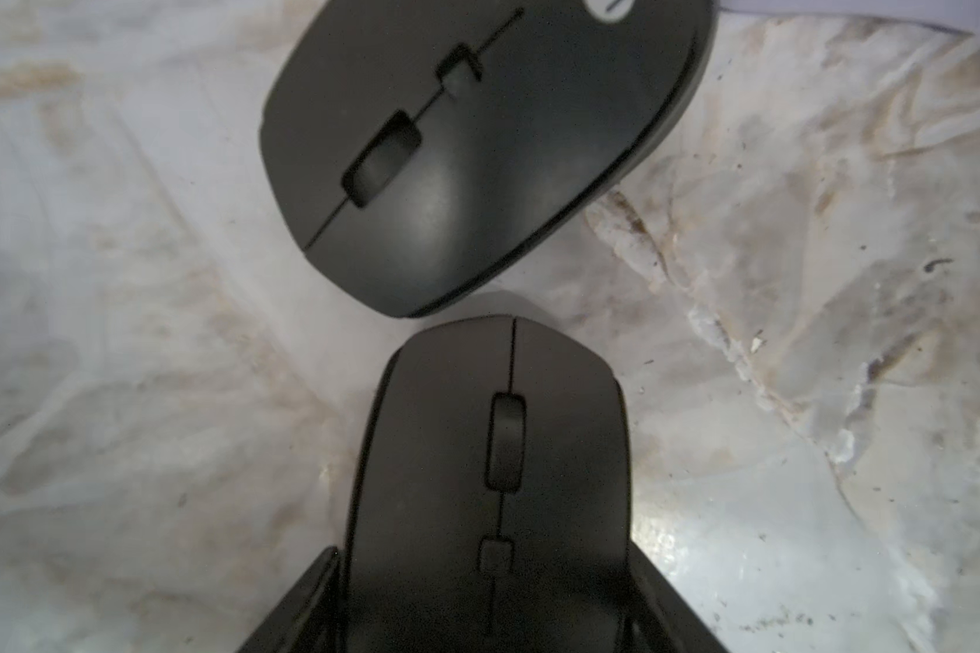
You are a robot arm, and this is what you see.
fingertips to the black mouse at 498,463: 37 mm
